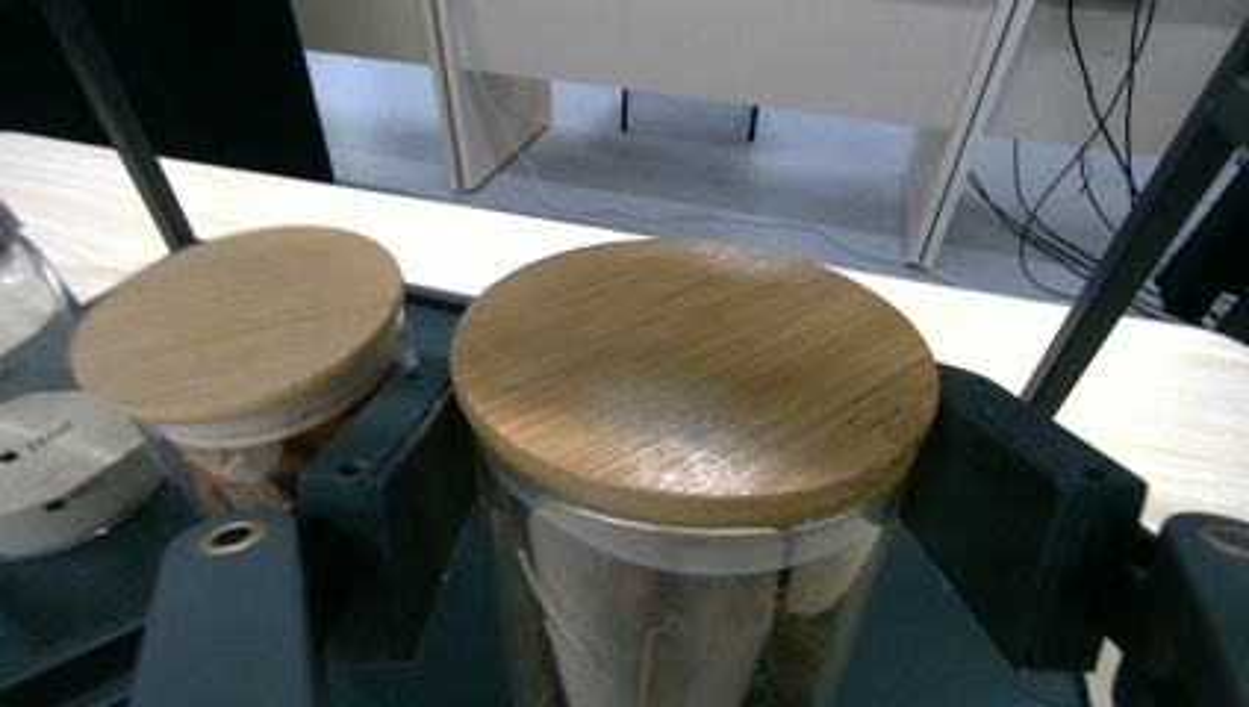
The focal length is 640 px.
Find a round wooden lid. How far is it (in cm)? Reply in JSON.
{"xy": [696, 387], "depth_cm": 6.8}
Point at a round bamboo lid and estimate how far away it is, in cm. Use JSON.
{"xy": [231, 346], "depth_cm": 13.2}
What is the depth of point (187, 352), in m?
0.130
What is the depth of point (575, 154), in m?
1.939
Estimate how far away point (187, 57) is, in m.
1.060
